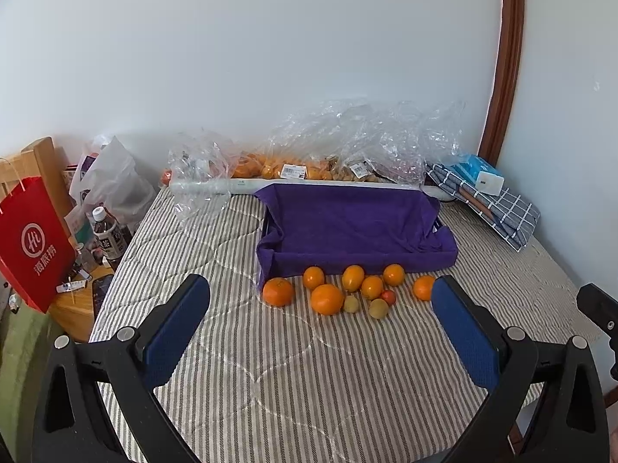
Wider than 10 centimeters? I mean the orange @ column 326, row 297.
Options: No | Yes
No

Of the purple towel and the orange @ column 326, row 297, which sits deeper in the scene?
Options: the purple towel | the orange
the purple towel

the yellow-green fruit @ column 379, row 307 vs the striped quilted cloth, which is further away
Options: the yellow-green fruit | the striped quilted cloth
the yellow-green fruit

